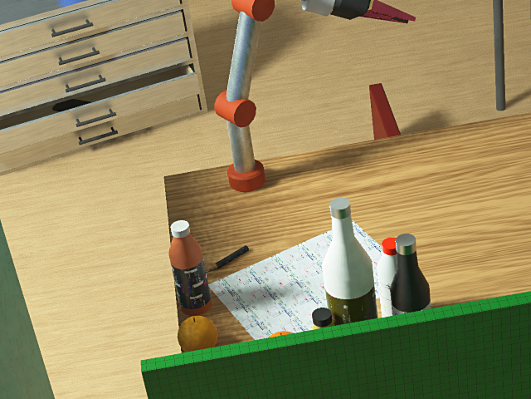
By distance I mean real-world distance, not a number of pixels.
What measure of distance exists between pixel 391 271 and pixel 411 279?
0.109 meters

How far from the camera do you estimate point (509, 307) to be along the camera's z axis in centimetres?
154.8

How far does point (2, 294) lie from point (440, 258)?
83.4 centimetres

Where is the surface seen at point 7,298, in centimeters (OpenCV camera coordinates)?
(-49.6, 18.9, 256.0)

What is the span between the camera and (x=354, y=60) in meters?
4.336

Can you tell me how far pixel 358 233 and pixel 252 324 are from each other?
0.287 m

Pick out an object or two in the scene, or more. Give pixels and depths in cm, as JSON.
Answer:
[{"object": "marker", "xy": [229, 258], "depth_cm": 235.4}]

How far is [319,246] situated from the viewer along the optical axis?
93.08 inches

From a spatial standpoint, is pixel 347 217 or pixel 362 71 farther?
pixel 362 71

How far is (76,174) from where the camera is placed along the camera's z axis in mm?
4000

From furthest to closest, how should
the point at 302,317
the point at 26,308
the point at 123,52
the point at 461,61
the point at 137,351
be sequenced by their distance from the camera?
the point at 461,61, the point at 123,52, the point at 137,351, the point at 26,308, the point at 302,317

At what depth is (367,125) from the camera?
4.012m

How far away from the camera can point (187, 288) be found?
2.221 meters

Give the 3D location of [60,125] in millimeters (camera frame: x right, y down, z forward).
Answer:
(-607, -218, 3961)

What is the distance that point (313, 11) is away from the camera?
8.617 feet

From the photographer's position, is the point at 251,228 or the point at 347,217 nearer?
the point at 347,217

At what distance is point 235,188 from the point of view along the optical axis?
252.8 centimetres

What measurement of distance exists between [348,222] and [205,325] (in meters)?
0.335
